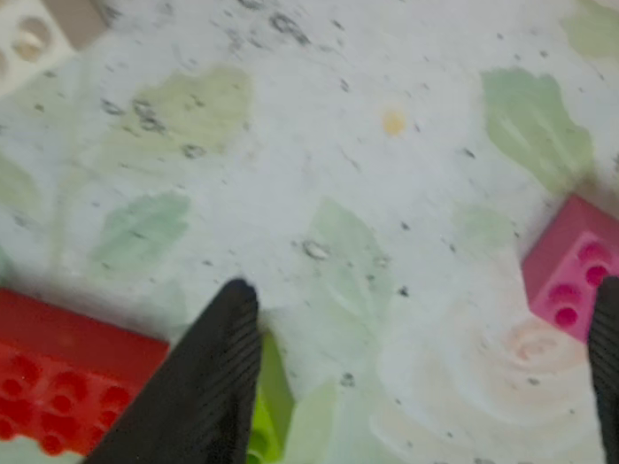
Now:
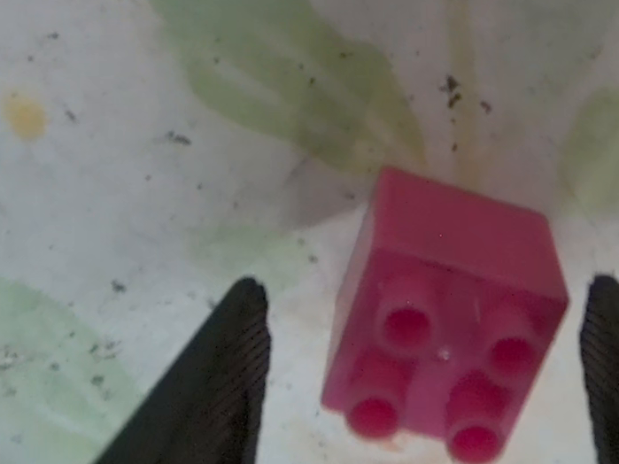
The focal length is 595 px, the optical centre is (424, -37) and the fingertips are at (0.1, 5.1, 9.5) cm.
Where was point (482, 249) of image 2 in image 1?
out of view
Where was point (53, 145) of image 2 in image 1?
[401, 141]
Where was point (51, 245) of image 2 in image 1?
[377, 194]
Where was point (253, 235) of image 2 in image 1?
[489, 214]
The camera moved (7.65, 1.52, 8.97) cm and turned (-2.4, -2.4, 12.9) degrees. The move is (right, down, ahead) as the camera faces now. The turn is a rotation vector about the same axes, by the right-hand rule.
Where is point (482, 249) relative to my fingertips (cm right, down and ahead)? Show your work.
Match in image 1: out of view, so can't triangulate
Depth by eye ≈ 9.3 cm
Right of the camera ≈ 0.9 cm
Down from the camera ≈ 4.1 cm
From the fingertips = (right, down, depth) − fingertips = (0.9, 4.1, 9.3) − (0.1, 5.1, 9.5) = (0.8, -1.0, -0.2) cm
Would closing now pinch that exact spot? yes
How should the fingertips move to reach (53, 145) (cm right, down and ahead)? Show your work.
Match in image 1: (401, 141)
Lens distortion: small
With the camera's turn undone = (401, 141) rotated by (2.4, 2.4, -12.9) degrees = (463, 112)
Shift in x = 463 − 53 = 410 px
Pixels from centre = 463 − 424 = 39 px
Depth = (focal length × move right − pixels from centre × move ahead) ÷ shift = (595 × 7.65 − 39 × 8.97) ÷ 410 = (4551.75 − 349.83) ÷ 410 = 4201.92 ÷ 410 = 10.2 cm
Right of the camera ≈ -6.4 cm
Down from the camera ≈ 2.9 cm
From the fingertips = (right, down, depth) − fingertips = (-6.4, 2.9, 10.2) − (0.1, 5.1, 9.5) = (-6.5, -2.2, 0.7) cm
Would closing now pinch that exact spot? no
